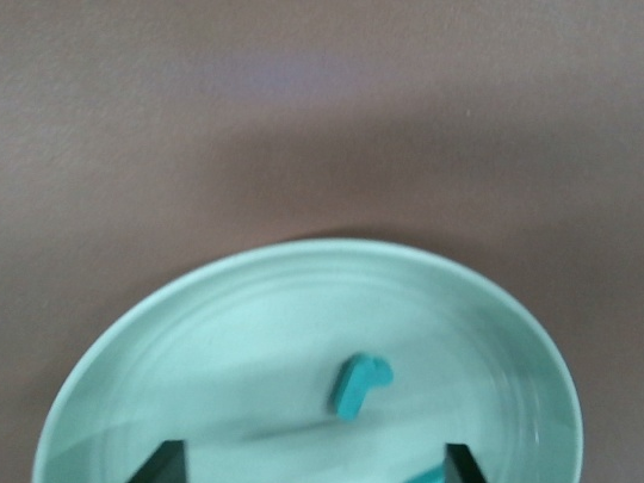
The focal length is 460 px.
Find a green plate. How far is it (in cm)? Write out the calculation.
Location: (223, 363)
Edges: (53, 406), (577, 406)
Apparent size = 577 - 53 = 524 px
Actual size ~ 17.7 cm
Distance from the camera = focal length * actual size / apparent size = 460 * 17.7 / 524 = 15.5 cm
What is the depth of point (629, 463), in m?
0.219
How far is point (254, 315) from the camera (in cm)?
16.4
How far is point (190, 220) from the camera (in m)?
0.157
